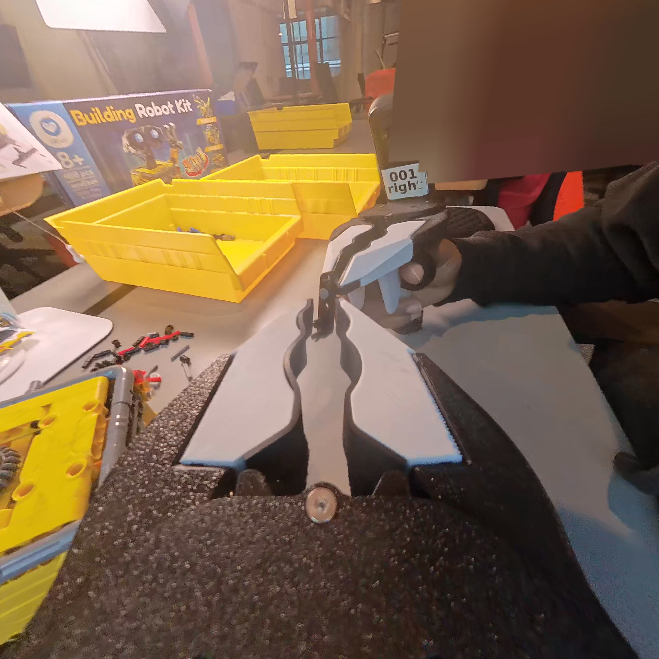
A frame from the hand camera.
Q1. The point at [591, 504] to the worktop seen at [499, 356], how far (mm)? Roughly is fine.
A1. 132 mm.

Q2. what is distance of the point at [357, 312] to the camera
(Unit: mm) Roughly is fine.
A2. 120 mm.

Q3. Distance from the point at [357, 312] to the point at [482, 389] (mm)? Roughly is fine.
A3. 196 mm.

Q4. Which is nearer to us in this shot, the worktop seen at [499, 356] or the point at [591, 504]?
A4. The point at [591, 504].

Q5. In this photo, does the point at [247, 280] lie less than 900 mm from the point the shot was taken from? (Y/N)
A5. Y.

Q6. Find the depth of the point at [482, 389]. (Unit: mm) Roughly is fine.
A6. 254 mm.

